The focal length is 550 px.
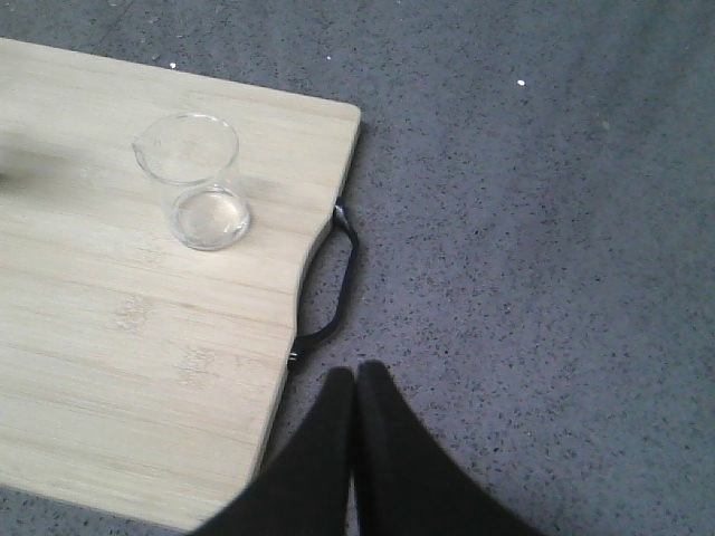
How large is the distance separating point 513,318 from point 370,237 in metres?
0.097

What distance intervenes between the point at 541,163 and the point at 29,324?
325 millimetres

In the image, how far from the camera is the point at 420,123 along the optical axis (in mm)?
397

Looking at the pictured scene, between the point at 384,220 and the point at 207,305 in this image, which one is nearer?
the point at 207,305

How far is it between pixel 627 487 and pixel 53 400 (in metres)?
0.273

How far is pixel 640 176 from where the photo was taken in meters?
0.382

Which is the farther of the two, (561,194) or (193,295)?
(561,194)

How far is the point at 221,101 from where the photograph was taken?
0.371 meters

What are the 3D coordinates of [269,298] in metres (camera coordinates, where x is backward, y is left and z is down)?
(-0.289, 0.049, 0.022)

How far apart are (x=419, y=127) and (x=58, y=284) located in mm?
251

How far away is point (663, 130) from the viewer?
41.1 centimetres

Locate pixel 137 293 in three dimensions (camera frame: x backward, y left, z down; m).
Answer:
(-0.286, 0.117, 0.019)

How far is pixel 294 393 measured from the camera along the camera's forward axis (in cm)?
28.0

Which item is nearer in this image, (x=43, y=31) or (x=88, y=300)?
(x=88, y=300)

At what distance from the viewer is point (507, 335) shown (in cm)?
30.7

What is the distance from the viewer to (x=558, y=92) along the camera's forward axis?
42.8 cm

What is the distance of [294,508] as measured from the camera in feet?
0.219
